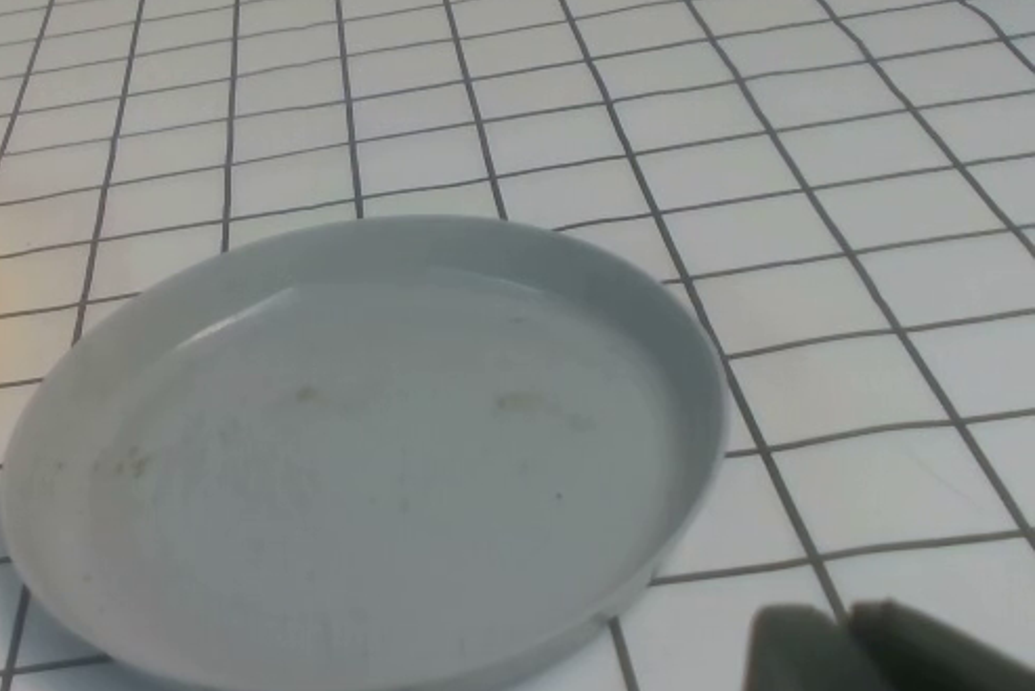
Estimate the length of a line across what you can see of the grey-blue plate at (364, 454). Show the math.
Physical size ≈ 19.1 cm
Opposite edges: (0, 500), (725, 434)
Apparent size = sqrt((725 - 0)^2 + (500 - 434)^2) = 728 px
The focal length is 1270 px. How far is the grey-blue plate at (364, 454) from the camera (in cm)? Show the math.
Distance = focal length * physical size / apparent size = 1270 * 19.1 / 728 = 33.3 cm
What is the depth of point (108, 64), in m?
0.600
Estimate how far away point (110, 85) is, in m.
0.581
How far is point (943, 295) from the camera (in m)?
0.369
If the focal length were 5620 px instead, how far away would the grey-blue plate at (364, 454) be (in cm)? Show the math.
Distance = focal length * physical size / apparent size = 5620 * 19.1 / 728 = 147.4 cm
